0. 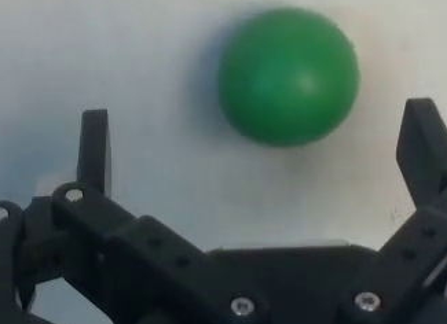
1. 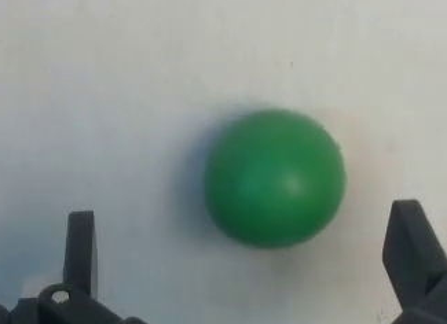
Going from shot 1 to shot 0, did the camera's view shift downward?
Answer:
yes
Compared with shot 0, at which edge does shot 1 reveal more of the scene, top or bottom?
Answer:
top
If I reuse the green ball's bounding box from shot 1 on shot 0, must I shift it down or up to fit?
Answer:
up
